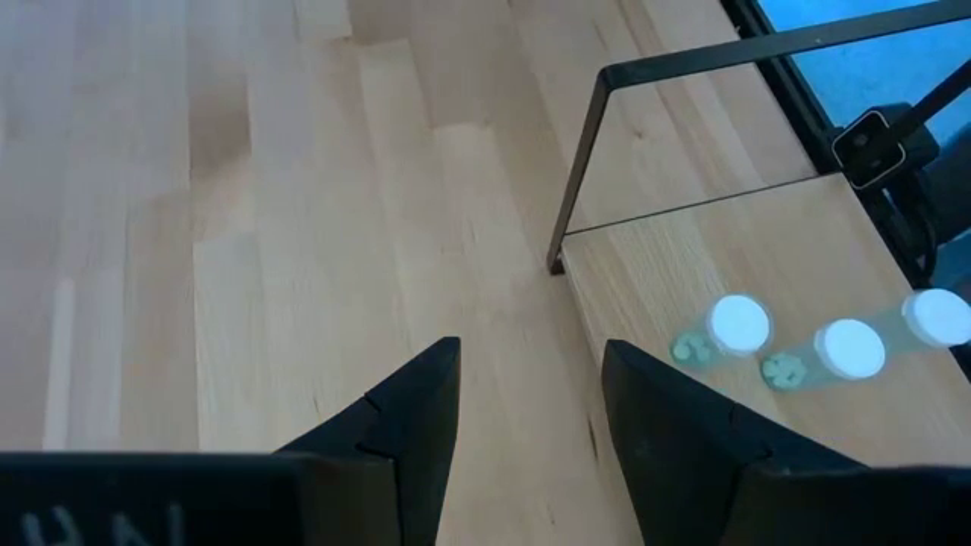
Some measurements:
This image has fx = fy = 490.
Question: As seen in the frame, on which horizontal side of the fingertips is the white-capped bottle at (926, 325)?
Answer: Right.

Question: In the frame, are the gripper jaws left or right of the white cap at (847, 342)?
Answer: Left.

